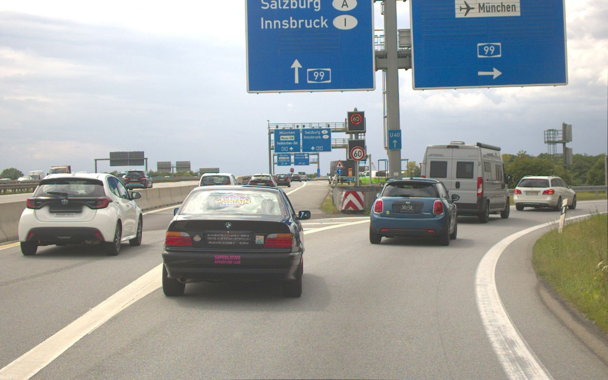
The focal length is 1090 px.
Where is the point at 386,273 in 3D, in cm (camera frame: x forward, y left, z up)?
(1658, -129, -132)

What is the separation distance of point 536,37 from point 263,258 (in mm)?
38937

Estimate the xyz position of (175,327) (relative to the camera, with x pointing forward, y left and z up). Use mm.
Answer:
(10633, 1236, -1378)

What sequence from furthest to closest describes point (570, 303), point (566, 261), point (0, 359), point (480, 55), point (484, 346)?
point (480, 55) > point (566, 261) > point (570, 303) > point (484, 346) > point (0, 359)

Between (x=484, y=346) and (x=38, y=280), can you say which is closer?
(x=484, y=346)

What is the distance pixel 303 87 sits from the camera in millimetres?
48571

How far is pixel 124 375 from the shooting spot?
8.13m

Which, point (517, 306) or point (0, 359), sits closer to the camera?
point (0, 359)

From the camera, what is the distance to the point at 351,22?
48567 millimetres

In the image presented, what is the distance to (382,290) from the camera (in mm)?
14153

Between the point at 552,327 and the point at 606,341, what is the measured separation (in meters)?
0.91

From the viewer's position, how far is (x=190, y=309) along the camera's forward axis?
39.7ft

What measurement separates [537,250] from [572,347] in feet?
41.7

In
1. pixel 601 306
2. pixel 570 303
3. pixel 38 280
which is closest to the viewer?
pixel 601 306

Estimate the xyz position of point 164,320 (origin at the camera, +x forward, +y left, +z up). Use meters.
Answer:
(11.13, 1.41, -1.37)

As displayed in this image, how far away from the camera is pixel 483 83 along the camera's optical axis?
48607 mm

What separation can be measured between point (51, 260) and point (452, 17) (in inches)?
1308

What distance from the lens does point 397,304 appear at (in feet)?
41.1

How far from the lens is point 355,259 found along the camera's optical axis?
1918 cm

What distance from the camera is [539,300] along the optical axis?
1321cm

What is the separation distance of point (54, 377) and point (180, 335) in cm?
219

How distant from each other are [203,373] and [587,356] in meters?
3.24

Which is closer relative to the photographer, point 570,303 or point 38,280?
point 570,303
